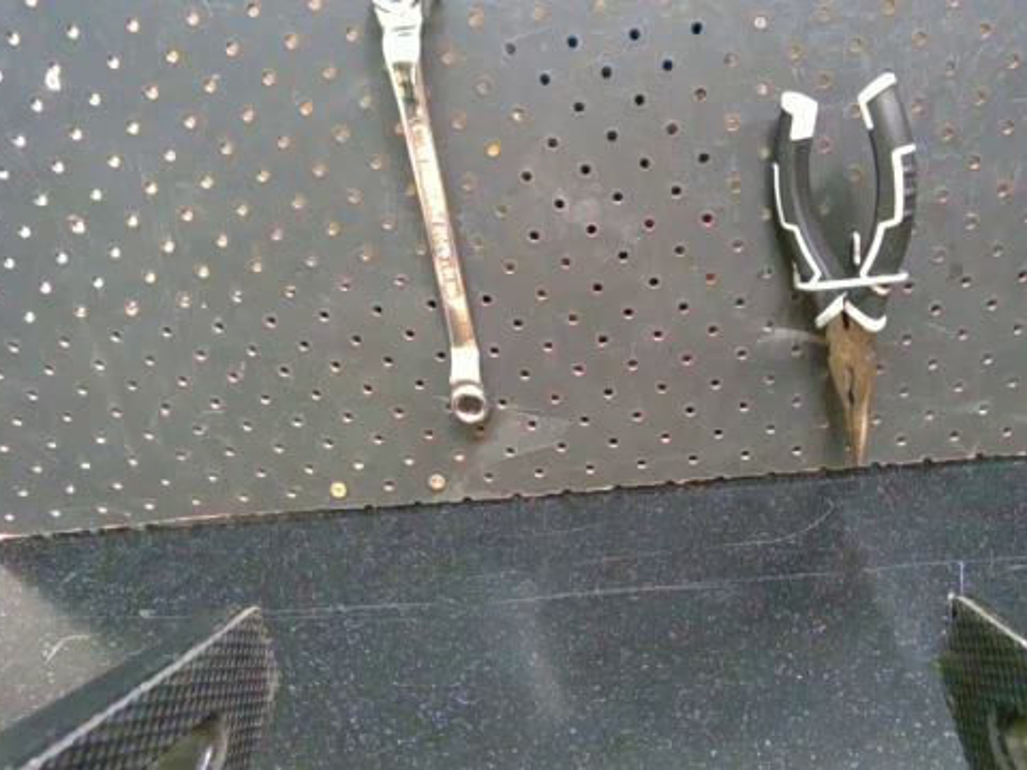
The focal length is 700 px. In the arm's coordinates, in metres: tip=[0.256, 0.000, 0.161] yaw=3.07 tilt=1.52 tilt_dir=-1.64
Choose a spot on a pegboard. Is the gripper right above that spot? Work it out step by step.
Pegboard: pixel (182, 332)
Spot straight below the gripper: below the picture
Error right in the picture ≈ -0.215 m
Error up in the picture ≈ 0.222 m
Picture right, in the arm's axes = (cos(yaw), sin(yaw)) = (cos(3.07), sin(3.07)) = (-0.997, 0.072)
Picture up, in the arm's axes = (-sin(yaw), cos(yaw)) = (-0.072, -0.997)
Move = error right × picture right + error up × picture up = -0.215 × (-0.997, 0.072) + 0.222 × (-0.072, -0.997) = (0.198, -0.237) m
Target = tip + move = (0.256, 0.000) + (0.198, -0.237) = (0.454, -0.237) m
Length of the move = √(0.198² + (-0.237)²) = 0.309 m
Lined up (within 0.02 m)? 0.309 ≥ 0.02, so no
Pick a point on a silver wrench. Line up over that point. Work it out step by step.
Silver wrench: pixel (396, 43)
Spot straight below the gripper: below the picture
Error right in the picture ≈ -0.084 m
Error up in the picture ≈ 0.227 m
Picture right, in the arm's axes = (cos(yaw), sin(yaw)) = (cos(3.07), sin(3.07)) = (-0.997, 0.072)
Picture up, in the arm's axes = (-sin(yaw), cos(yaw)) = (-0.072, -0.997)
Move = error right × picture right + error up × picture up = -0.084 × (-0.997, 0.072) + 0.227 × (-0.072, -0.997) = (0.067, -0.232) m
Target = tip + move = (0.256, 0.000) + (0.067, -0.232) = (0.323, -0.232) m
Length of the move = √(0.067² + (-0.232)²) = 0.241 m
Lined up already (within 0.02 m)? 0.241 ≥ 0.02, so no
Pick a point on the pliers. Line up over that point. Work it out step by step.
Pliers: pixel (856, 281)
Spot straight below the gripper: below the picture
Error right in the picture ≈ 0.093 m
Error up in the picture ≈ 0.206 m
Picture right, in the arm's axes = (cos(yaw), sin(yaw)) = (cos(3.07), sin(3.07)) = (-0.997, 0.072)
Picture up, in the arm's axes = (-sin(yaw), cos(yaw)) = (-0.072, -0.997)
Move = error right × picture right + error up × picture up = 0.093 × (-0.997, 0.072) + 0.206 × (-0.072, -0.997) = (-0.108, -0.199) m
Target = tip + move = (0.256, 0.000) + (-0.108, -0.199) = (0.148, -0.199) m
Length of the move = √((-0.108)² + (-0.199)²) = 0.226 m
Lined up already (within 0.02 m)? 0.226 ≥ 0.02, so no
